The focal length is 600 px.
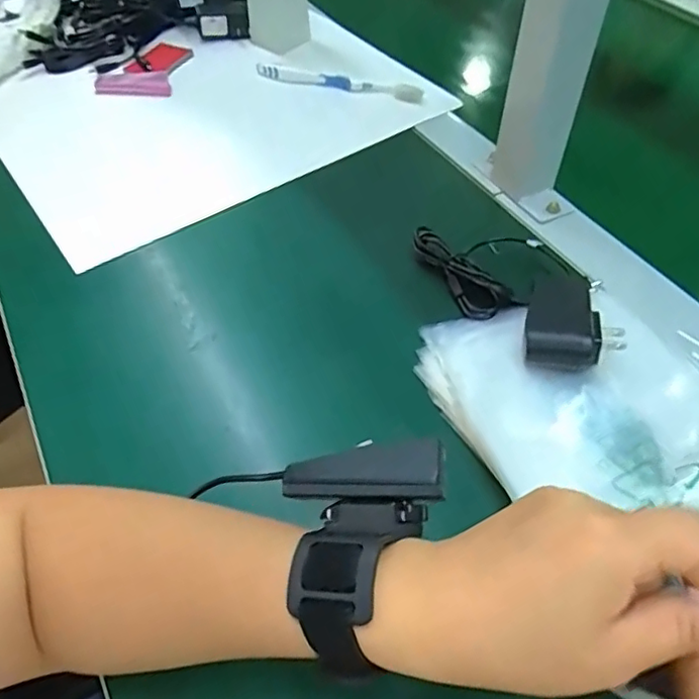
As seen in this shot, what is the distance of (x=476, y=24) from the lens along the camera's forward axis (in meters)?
1.57

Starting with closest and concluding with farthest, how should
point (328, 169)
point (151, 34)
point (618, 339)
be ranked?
point (618, 339) < point (328, 169) < point (151, 34)

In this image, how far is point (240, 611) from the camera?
0.824 feet

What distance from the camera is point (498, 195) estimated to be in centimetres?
52.5

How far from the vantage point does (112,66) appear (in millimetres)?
671

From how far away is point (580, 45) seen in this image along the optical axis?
434mm

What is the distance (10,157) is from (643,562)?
30.46 inches

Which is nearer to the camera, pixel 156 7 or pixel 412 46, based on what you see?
pixel 156 7

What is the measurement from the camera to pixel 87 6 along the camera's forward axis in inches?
28.51

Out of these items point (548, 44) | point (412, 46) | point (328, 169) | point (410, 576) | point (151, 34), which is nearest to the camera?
point (410, 576)

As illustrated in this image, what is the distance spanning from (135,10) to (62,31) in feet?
0.29

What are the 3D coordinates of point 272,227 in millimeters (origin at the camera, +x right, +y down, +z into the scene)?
(-73, -114, 561)

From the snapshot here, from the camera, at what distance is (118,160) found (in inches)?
29.35

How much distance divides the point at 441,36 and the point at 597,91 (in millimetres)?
816

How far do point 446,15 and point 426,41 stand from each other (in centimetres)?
9.5

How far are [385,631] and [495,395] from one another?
0.622ft

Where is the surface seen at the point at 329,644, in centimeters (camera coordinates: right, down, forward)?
(-0.7, 10.9, 22.0)

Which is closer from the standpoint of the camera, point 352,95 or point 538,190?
point 538,190

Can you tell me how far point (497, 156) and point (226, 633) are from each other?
442 mm

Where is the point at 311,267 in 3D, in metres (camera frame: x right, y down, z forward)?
(-0.038, -0.083, 0.604)

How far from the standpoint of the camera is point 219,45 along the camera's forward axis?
71.0 cm

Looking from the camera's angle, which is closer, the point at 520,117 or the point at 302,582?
the point at 302,582

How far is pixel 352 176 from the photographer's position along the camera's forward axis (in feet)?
1.84
